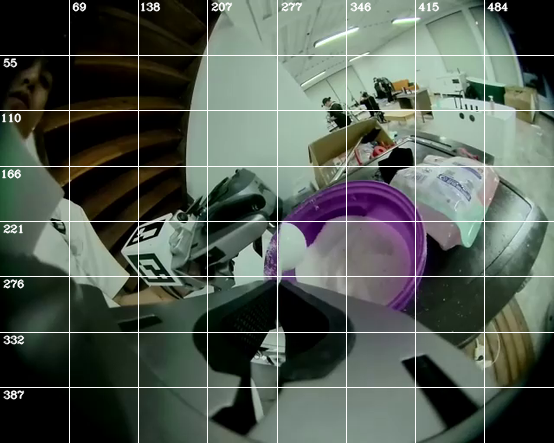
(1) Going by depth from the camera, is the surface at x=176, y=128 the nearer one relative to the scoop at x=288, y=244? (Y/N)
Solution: N
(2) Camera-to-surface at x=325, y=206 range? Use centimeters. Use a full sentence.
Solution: The camera is separated from the surface at x=325, y=206 by 19.5 centimeters.
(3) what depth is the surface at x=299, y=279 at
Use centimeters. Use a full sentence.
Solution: The surface at x=299, y=279 has a depth from the camera of 18.0 centimeters.
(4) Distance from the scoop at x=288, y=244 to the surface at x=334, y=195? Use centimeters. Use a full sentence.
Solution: Measured point to point, the surface at x=334, y=195 and the scoop at x=288, y=244 are 10.8 centimeters apart.
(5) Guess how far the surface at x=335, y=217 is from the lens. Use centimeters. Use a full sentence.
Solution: The distance from the camera to the surface at x=335, y=217 is 20.1 centimeters.
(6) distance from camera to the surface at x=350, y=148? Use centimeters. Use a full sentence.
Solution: From the lens, the surface at x=350, y=148 is about 84.2 centimeters away.
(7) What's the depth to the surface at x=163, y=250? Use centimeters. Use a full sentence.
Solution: In this image, the depth of the surface at x=163, y=250 is roughly 12.6 centimeters.
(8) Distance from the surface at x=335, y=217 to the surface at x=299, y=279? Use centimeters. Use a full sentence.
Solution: The estimated distance from the surface at x=335, y=217 to the surface at x=299, y=279 is 11.0 centimeters.
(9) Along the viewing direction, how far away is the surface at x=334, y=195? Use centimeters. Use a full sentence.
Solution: Seen from the camera, the surface at x=334, y=195 lies at a depth of 18.0 centimeters.
